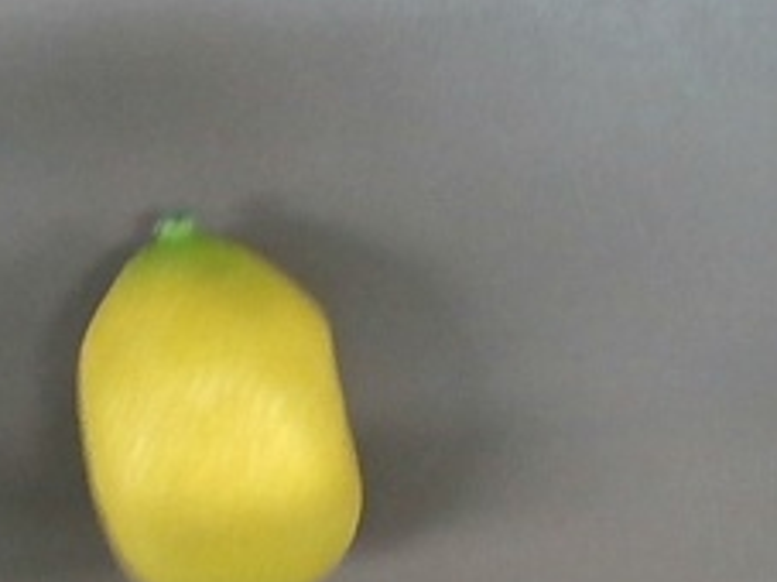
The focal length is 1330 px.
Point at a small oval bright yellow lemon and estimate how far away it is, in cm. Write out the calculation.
Pixel: (220, 426)
Edge pixels: (79, 451), (343, 393)
Apparent size = sqrt((343 - 79)^2 + (451 - 393)^2) = 270 px
Real size ≈ 6.2 cm
Distance from the camera = focal length * real size / apparent size = 1330 * 6.2 / 270 = 30.5 cm
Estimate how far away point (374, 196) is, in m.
0.322
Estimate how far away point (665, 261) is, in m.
0.327
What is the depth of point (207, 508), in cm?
29.2
